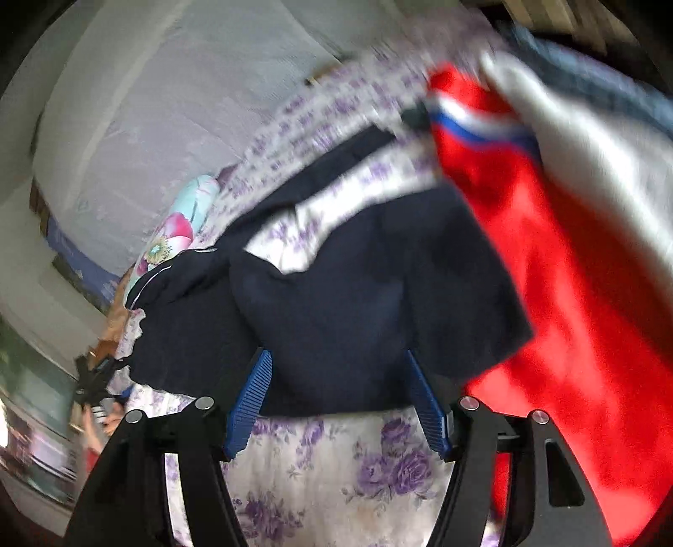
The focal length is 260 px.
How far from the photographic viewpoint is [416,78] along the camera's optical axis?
1.259 ft

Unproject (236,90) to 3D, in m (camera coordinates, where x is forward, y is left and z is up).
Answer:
(0.561, 0.302, 0.584)

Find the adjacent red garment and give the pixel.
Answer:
(568, 273)

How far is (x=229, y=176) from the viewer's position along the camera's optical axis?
2.665ft

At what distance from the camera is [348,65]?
485 millimetres

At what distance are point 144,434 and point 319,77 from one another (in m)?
0.788

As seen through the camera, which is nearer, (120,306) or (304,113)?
(304,113)

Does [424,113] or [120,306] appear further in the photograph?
[120,306]

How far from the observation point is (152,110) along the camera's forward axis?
0.562 metres

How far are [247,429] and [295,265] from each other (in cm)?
19.0

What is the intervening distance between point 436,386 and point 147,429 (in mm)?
98

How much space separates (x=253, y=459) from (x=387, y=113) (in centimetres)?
50.6

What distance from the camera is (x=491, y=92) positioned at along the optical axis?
0.494 ft

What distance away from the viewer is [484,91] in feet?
0.515

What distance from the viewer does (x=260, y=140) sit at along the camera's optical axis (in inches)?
25.00

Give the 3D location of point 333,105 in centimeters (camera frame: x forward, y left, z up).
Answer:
(49.5, 1.1, 42.1)

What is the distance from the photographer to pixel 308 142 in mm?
514

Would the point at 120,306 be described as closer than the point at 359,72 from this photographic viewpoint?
No
